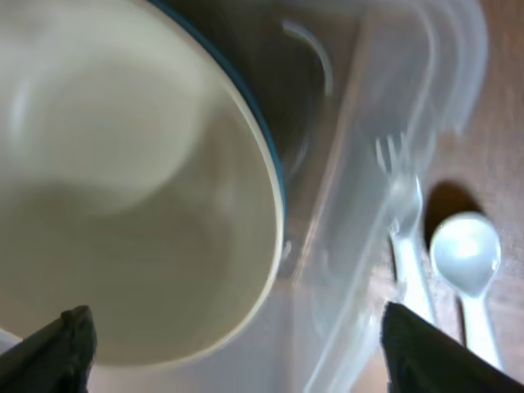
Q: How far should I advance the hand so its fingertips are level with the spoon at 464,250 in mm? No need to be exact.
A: Approx. 83 millimeters.
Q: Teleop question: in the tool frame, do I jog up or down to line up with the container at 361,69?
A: Up.
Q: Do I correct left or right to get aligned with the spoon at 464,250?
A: Right.
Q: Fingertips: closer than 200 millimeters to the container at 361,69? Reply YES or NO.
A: YES.
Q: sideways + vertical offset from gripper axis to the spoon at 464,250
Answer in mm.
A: Right: 121 millimeters, then down: 30 millimeters.
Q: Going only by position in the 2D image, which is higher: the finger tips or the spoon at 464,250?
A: The spoon at 464,250.
